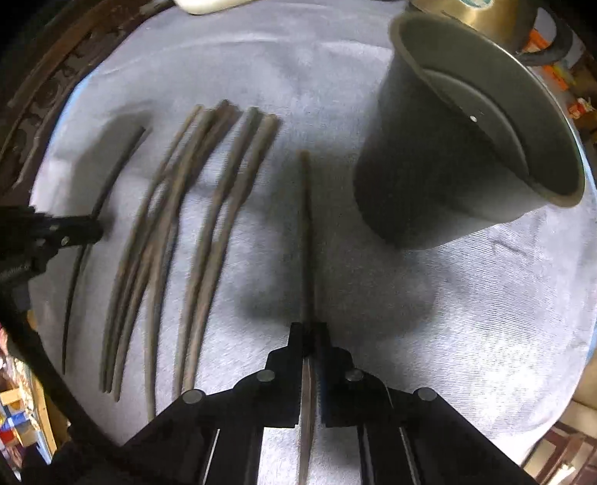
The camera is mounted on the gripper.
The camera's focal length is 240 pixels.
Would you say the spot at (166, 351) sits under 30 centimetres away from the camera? yes
